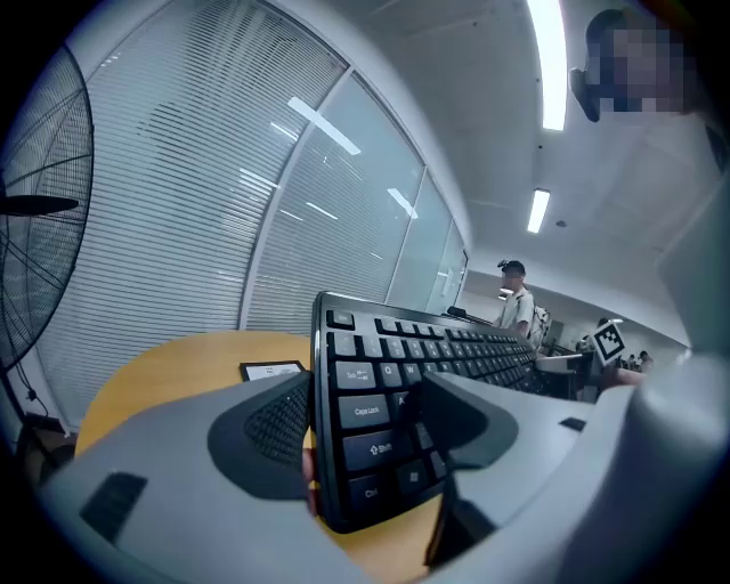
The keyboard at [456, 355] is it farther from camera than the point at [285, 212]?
No
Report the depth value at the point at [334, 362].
8.4 centimeters
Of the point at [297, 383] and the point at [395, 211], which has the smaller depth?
The point at [297, 383]
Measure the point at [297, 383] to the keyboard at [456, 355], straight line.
10.7 centimeters
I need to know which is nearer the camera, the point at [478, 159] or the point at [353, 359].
The point at [353, 359]
